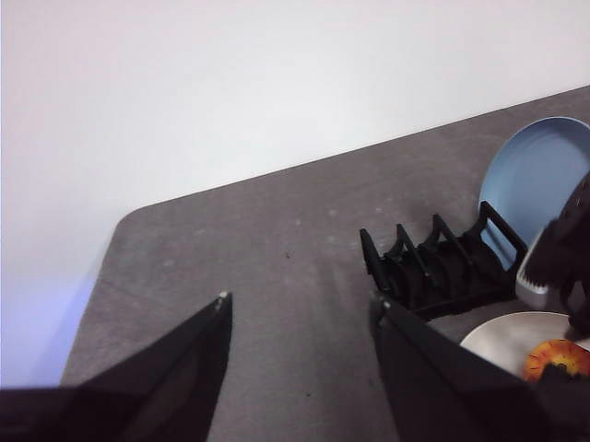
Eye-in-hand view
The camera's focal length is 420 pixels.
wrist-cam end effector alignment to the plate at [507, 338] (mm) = 231 right; 217 down
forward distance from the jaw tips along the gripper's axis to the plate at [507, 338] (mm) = 282
